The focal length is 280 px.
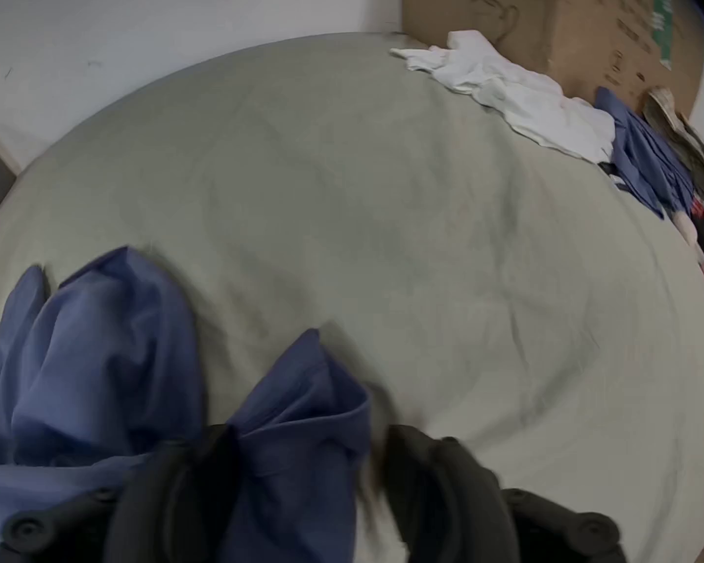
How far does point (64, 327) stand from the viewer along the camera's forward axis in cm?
11.0

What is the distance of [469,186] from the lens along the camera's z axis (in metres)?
0.181

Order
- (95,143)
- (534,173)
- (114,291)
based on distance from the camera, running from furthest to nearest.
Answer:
(95,143), (534,173), (114,291)

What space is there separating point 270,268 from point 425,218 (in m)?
0.094

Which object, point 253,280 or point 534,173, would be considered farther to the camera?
point 534,173

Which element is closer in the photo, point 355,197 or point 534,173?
point 355,197

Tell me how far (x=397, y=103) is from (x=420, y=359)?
264 millimetres

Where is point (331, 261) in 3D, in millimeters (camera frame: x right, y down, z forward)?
(-10, -11, 146)

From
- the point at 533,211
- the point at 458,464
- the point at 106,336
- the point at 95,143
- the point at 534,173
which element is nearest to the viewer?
the point at 458,464

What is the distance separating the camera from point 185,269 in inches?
5.73

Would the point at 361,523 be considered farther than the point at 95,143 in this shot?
No

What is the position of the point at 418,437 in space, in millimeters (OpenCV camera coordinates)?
(27, 57, 91)

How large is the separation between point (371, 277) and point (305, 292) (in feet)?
0.111

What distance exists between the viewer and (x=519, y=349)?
4.74 inches

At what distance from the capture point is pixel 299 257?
0.486 ft

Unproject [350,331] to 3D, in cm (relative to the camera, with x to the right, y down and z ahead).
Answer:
(0.0, 2.3, 12.5)

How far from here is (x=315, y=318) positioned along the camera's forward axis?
12.9cm

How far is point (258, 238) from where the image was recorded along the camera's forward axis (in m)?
0.156

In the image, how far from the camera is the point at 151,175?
210 millimetres

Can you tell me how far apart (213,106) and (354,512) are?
42.3 cm

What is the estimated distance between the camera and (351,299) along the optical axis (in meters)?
0.134

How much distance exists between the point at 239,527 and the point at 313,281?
0.120m

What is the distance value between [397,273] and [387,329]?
0.031 meters
